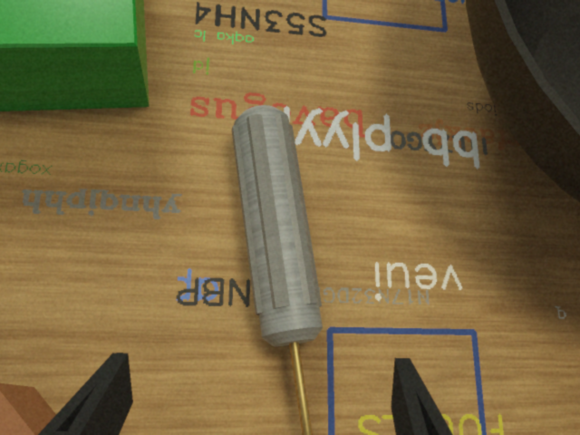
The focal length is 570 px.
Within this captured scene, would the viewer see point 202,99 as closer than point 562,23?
Yes

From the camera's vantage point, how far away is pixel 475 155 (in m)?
0.216

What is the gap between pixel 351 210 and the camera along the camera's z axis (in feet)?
0.663

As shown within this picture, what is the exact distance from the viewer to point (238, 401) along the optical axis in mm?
177

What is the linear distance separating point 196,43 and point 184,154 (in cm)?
4.5

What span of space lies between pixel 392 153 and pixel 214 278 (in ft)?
0.264

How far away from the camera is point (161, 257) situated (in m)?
0.188

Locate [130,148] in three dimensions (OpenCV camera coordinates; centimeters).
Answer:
(-5.5, -2.4, 19.8)

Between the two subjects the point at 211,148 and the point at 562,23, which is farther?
the point at 562,23

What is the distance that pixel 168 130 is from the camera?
7.96 inches

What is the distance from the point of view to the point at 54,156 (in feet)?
0.636

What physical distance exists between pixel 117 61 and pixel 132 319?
0.261ft

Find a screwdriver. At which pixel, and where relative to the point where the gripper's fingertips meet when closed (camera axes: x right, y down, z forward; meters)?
(277, 236), offset (0.003, -0.030, 0.047)

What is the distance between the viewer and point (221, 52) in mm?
215

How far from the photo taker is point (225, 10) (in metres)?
0.221

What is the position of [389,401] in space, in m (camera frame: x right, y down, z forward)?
(0.032, 0.060, 0.183)

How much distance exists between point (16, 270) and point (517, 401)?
16.8 centimetres
